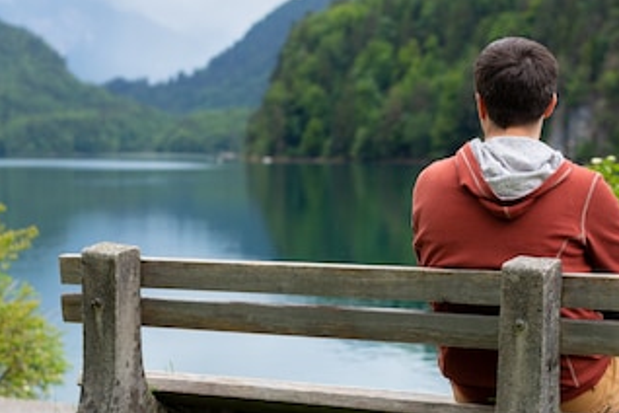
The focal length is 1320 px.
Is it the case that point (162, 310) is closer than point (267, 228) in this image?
Yes

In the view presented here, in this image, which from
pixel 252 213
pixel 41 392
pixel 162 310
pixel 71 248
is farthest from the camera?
pixel 252 213

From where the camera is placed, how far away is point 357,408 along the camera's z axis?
4.65 m

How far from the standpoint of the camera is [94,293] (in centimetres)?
483

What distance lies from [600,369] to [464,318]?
1.74ft

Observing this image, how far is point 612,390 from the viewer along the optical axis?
177 inches

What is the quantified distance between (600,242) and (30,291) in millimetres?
11493

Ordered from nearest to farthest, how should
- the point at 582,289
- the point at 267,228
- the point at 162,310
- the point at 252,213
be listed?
the point at 582,289
the point at 162,310
the point at 267,228
the point at 252,213

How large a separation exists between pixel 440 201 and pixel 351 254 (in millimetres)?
35963

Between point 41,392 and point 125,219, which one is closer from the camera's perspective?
point 41,392

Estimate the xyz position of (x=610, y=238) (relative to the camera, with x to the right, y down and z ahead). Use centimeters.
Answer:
(100, 11, 433)

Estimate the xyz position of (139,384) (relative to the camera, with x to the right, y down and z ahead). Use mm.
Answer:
(-624, 655, 4948)

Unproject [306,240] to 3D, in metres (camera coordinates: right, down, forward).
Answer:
(-0.09, 1.21, 47.30)

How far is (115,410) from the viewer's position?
4.85 m

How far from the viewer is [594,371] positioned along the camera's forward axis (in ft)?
14.4

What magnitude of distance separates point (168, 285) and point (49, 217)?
185ft

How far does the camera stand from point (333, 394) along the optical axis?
4757mm

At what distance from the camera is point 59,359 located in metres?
14.1

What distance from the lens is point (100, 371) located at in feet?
15.9

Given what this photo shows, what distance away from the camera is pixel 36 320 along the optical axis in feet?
45.3

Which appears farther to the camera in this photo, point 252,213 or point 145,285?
point 252,213

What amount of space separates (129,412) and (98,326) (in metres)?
0.35

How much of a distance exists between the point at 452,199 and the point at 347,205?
6307 centimetres
